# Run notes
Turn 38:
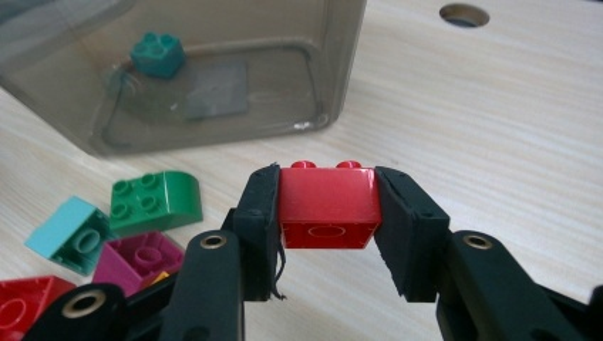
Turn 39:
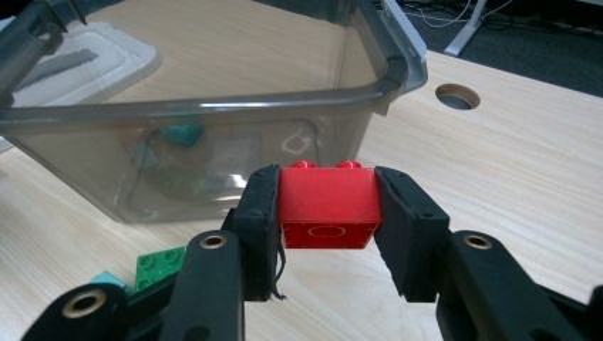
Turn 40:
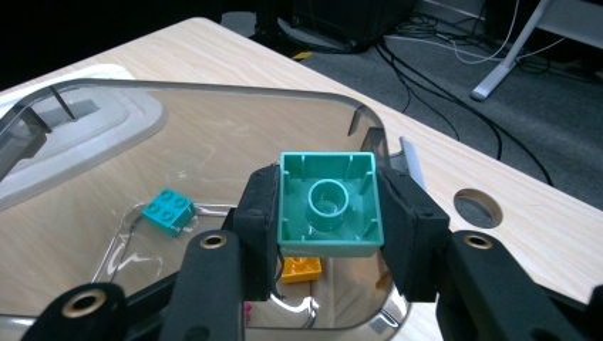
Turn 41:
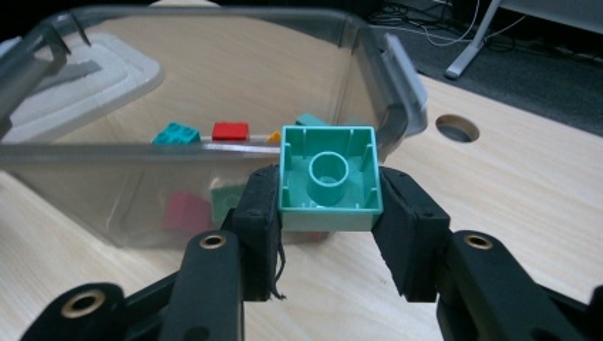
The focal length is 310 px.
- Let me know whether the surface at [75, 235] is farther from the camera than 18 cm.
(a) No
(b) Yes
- (b)
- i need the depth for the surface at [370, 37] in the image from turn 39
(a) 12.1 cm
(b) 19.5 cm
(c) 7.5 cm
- (b)
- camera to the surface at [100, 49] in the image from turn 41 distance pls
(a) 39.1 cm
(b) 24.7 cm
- (b)
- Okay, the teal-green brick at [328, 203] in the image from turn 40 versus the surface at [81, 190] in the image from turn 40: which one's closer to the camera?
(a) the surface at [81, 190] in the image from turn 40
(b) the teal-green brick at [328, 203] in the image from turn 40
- (b)
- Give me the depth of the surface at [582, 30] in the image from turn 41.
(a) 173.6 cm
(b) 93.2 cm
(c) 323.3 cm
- (a)
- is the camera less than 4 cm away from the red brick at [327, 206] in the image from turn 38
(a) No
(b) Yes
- (a)
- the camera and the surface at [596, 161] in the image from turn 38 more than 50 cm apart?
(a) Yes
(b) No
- (b)
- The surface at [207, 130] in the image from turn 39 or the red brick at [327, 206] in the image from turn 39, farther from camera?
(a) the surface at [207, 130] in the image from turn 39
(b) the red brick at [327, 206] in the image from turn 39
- (a)
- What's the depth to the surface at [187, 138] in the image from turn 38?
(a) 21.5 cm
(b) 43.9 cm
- (a)
